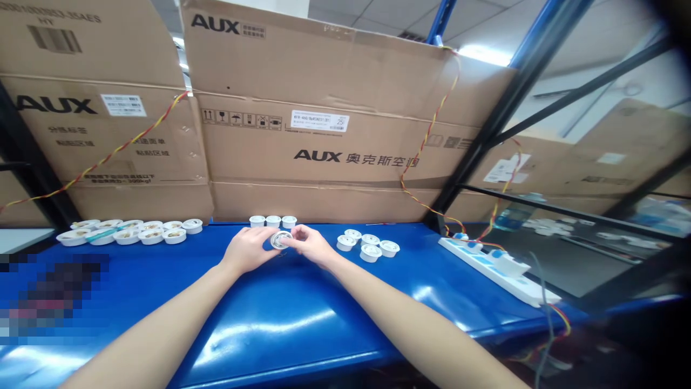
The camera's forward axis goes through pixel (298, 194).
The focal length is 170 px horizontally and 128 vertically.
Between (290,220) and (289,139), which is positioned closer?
(289,139)

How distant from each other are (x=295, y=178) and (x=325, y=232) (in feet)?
1.005

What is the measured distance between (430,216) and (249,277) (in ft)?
2.290

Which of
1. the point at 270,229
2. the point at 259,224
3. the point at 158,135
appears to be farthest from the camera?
the point at 259,224

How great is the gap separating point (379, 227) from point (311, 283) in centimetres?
42.4

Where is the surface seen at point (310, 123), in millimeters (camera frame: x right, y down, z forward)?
(30, -233, 423)

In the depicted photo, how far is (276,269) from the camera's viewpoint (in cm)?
37.8

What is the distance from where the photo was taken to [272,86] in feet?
1.241

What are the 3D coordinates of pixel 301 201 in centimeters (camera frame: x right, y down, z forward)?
(0.9, 2.8, 55.1)

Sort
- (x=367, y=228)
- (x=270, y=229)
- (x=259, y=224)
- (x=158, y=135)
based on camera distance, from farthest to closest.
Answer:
(x=367, y=228)
(x=259, y=224)
(x=158, y=135)
(x=270, y=229)

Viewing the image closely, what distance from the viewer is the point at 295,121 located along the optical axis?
1.372 ft

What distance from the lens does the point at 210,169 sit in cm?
47.0

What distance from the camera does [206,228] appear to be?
530mm

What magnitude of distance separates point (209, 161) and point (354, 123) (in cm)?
40.0

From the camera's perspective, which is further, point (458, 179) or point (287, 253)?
point (458, 179)

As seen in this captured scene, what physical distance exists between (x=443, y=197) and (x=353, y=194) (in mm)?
349

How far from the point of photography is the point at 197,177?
454 mm

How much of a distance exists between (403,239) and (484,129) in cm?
52.0

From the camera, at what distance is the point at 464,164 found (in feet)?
1.819

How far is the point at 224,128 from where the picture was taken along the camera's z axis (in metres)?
0.413

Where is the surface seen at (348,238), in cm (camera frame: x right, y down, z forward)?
(13.6, 15.7, 46.5)

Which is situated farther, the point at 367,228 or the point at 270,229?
the point at 367,228

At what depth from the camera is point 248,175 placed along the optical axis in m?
0.481
